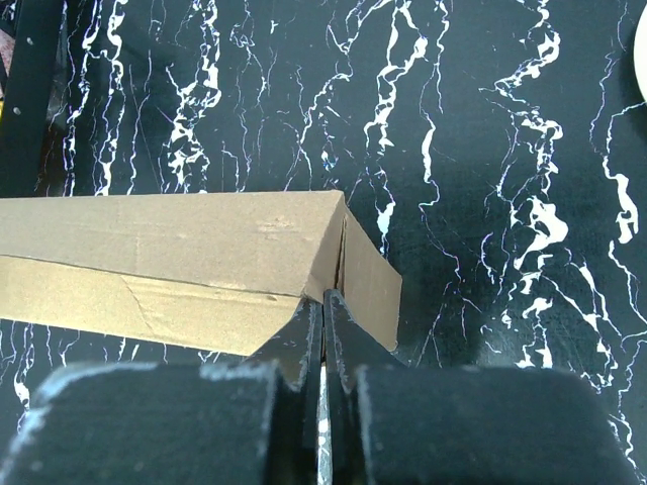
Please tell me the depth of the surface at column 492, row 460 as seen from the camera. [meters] It's about 0.029 meters away.
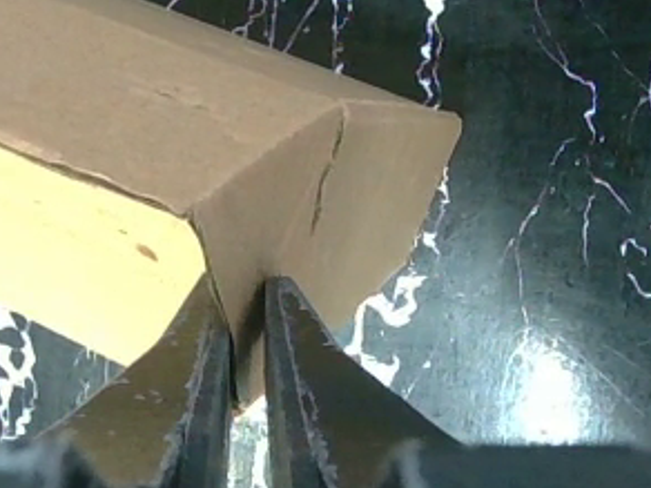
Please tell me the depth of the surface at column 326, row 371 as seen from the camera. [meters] It's about 0.102 meters away.
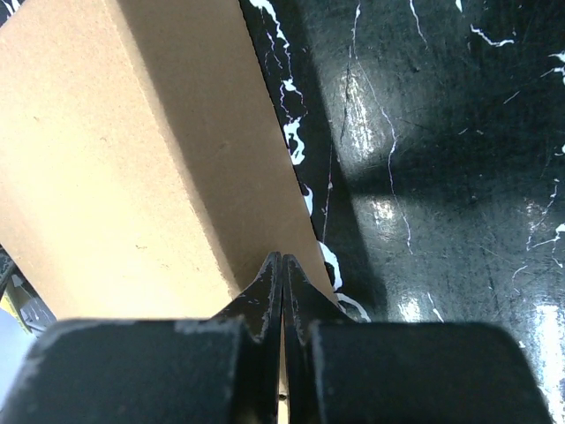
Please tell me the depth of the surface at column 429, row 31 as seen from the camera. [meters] It's about 0.115 meters away.
